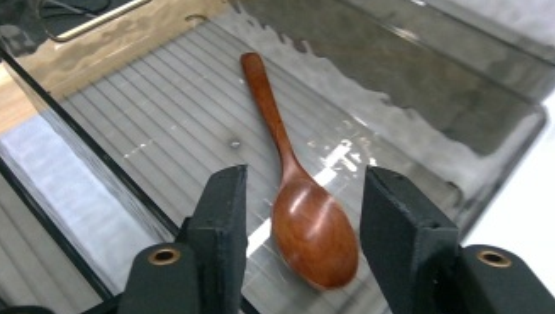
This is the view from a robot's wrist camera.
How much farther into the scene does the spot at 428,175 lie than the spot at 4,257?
4.0 centimetres
